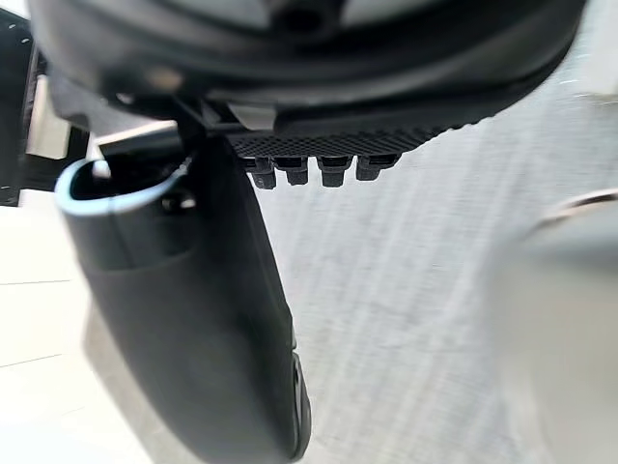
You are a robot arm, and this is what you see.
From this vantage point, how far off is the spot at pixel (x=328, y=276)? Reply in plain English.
It's about 750 mm away.
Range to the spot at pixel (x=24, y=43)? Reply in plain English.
Around 763 mm.
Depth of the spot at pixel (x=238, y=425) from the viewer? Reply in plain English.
Somewhere near 61 mm.
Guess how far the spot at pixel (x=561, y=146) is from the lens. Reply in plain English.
About 498 mm from the camera.
